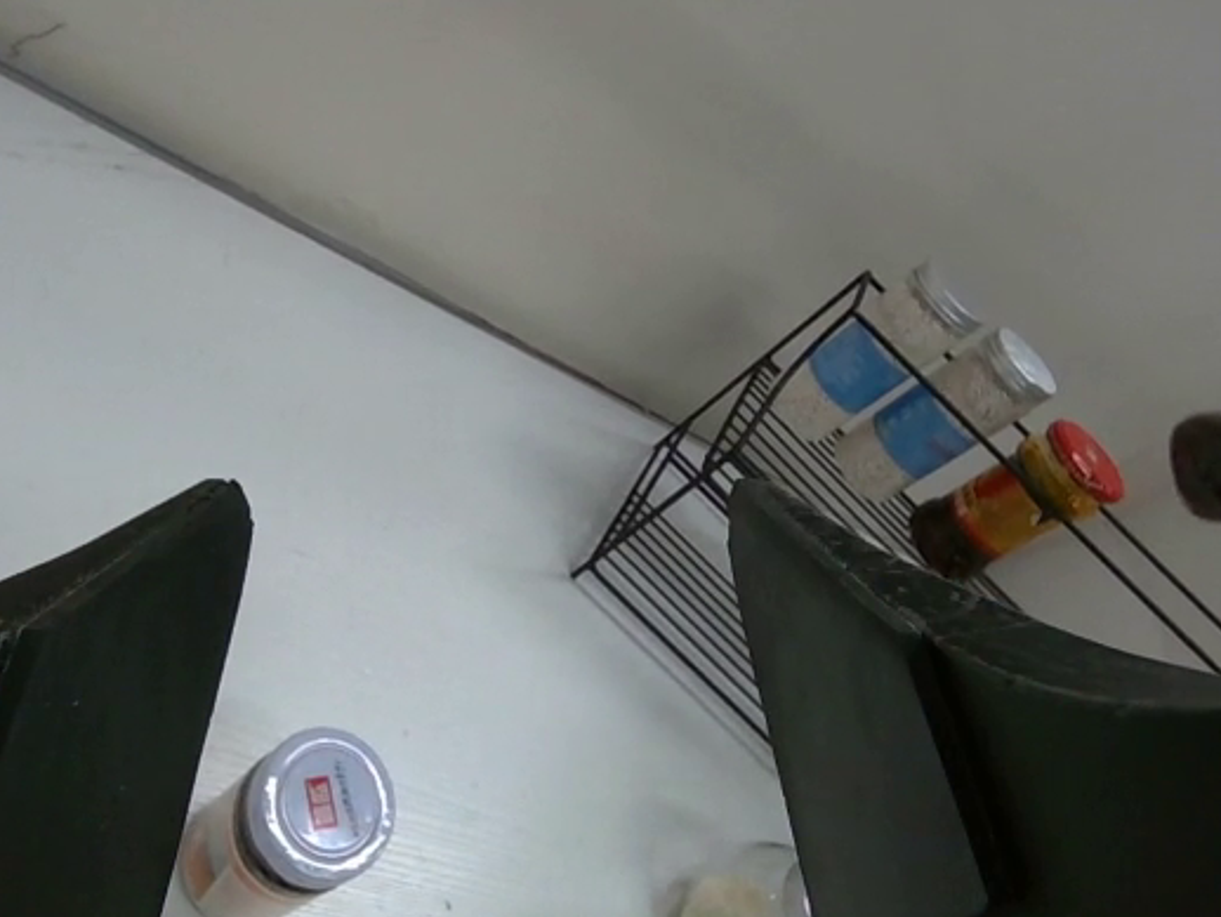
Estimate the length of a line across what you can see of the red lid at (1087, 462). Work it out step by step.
Actual size ≈ 6.6 cm
Opposite edges: (1050, 425), (1121, 497)
Apparent size = √((1121 - 1050)² + (497 - 425)²) = 101 px
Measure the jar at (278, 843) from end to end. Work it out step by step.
Actual size ≈ 10.0 cm
Opposite edges: (200, 908), (378, 761)
Apparent size = √((378 - 200)² + (908 - 761)²) = 231 px
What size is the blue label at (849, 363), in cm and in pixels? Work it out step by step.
Actual size ≈ 5.2 cm
Opposite edges: (830, 340), (878, 398)
Apparent size = √((878 - 830)² + (398 - 340)²) = 75 px
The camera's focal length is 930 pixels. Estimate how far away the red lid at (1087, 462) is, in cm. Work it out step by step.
Distance = focal length × actual size / apparent size = 930 × 6.6 / 101 = 60.8 cm
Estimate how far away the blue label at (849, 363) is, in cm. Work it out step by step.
Distance = focal length × actual size / apparent size = 930 × 5.2 / 75 = 64.5 cm
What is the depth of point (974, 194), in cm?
71.3
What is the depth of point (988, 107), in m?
0.661
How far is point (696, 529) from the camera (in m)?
0.785
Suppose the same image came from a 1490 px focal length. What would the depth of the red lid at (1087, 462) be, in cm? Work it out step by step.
Distance = focal length × actual size / apparent size = 1490 × 6.6 / 101 = 97.4 cm
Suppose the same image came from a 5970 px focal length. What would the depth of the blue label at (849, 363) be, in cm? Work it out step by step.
Distance = focal length × actual size / apparent size = 5970 × 5.2 / 75 = 413.9 cm
